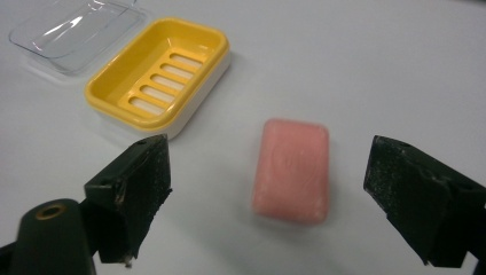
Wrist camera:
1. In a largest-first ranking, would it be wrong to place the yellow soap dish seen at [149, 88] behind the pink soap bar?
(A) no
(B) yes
(B) yes
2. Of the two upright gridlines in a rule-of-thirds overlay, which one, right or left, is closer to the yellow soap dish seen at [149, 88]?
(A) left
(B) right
(A) left
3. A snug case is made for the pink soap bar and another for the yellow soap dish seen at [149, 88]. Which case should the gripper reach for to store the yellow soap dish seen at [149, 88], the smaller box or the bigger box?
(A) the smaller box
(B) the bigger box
(B) the bigger box
